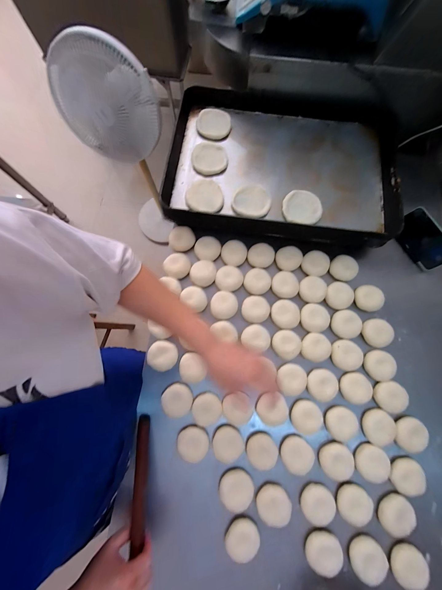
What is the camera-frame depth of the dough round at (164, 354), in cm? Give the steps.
Edges: (146, 356), (178, 356)
Real size parallel to the image plane ≈ 7.8 cm
Size in the image = 178 - 146 = 32 px
Focal length ≈ 220 px
Distance = focal length * real size / size in the image = 220 * 7.8 / 32 = 53.6 cm
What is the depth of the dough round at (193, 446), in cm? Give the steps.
Edges: (192, 425), (192, 463)
Real size parallel to the image plane ≈ 8.6 cm
Size in the image = 463 - 425 = 38 px
Distance = focal length * real size / size in the image = 220 * 8.6 / 38 = 49.8 cm
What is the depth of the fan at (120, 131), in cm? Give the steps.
Edges: (48, 47), (172, 228)
Real size parallel to the image plane ≈ 76.2 cm
Size in the image = sqrt((172 - 48)^2 + (228 - 47)^2) = 219 px
Distance = focal length * real size / size in the image = 220 * 76.2 / 219 = 76.5 cm
